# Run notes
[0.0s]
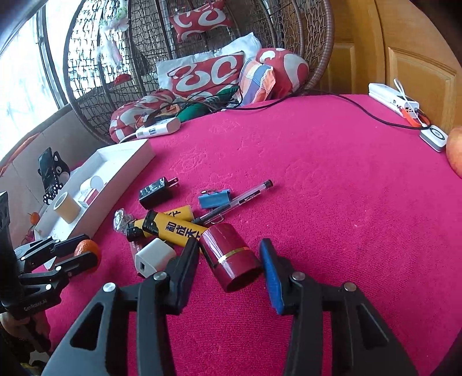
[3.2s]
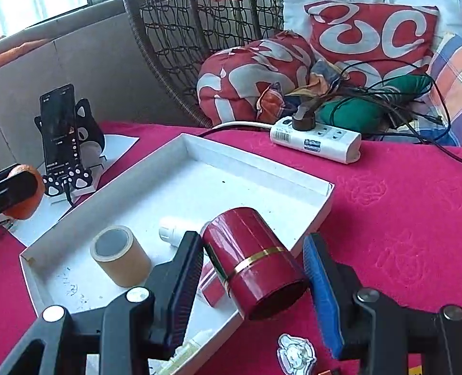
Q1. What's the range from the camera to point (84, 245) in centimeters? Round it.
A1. approx. 36cm

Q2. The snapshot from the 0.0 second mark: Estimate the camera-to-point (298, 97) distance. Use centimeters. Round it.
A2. approx. 37cm

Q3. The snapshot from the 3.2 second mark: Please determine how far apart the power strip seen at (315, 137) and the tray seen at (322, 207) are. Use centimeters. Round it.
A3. approx. 14cm

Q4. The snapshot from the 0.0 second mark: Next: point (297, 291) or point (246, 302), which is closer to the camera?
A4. point (297, 291)

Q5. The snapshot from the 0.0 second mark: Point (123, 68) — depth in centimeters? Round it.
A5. approx. 63cm

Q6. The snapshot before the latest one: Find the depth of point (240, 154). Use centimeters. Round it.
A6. approx. 26cm

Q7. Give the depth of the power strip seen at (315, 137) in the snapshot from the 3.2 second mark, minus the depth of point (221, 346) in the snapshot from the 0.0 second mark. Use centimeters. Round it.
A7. 29cm

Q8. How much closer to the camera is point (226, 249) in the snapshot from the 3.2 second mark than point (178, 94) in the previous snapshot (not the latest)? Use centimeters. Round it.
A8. 61cm

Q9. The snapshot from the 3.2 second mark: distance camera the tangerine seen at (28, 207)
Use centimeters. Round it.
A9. approx. 18cm

